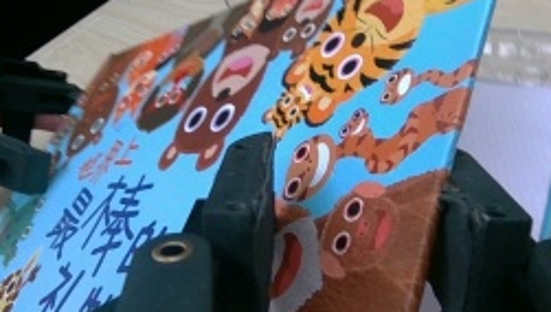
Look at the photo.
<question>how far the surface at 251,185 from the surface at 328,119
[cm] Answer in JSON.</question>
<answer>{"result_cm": 5.3}</answer>
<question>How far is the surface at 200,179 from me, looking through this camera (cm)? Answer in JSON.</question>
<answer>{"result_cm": 17.1}</answer>
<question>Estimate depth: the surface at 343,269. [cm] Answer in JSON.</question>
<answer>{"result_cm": 8.8}</answer>
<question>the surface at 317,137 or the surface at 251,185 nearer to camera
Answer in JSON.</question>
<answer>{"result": "surface at 251,185"}</answer>
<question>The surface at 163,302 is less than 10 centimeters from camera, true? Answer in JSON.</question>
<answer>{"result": true}</answer>
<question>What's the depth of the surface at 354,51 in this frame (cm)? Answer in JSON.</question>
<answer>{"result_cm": 14.5}</answer>
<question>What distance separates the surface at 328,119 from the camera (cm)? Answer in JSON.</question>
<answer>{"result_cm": 12.9}</answer>
